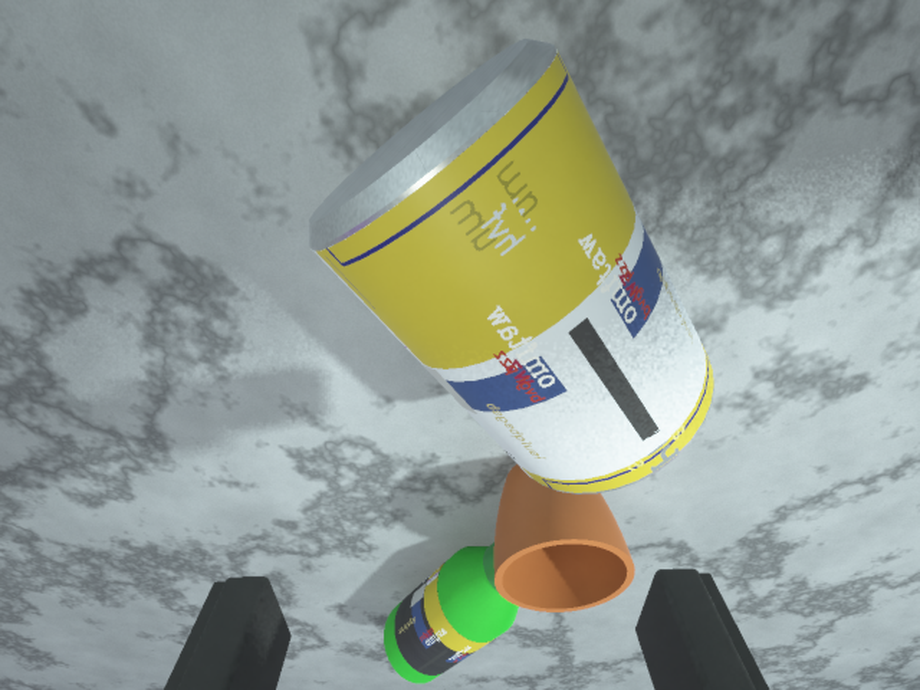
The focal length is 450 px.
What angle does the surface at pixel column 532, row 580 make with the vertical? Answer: roughly 5°
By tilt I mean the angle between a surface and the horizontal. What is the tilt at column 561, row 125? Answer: roughly 52°
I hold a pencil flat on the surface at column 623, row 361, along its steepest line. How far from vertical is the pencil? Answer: roughly 63°
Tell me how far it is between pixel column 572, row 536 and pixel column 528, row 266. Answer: roughly 13 cm
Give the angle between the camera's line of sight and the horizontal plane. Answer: roughly 55°
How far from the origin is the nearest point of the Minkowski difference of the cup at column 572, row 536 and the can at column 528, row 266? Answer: roughly 4 cm
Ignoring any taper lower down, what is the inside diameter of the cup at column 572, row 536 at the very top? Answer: roughly 5 cm
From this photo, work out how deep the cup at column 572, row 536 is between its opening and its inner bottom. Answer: roughly 5 cm
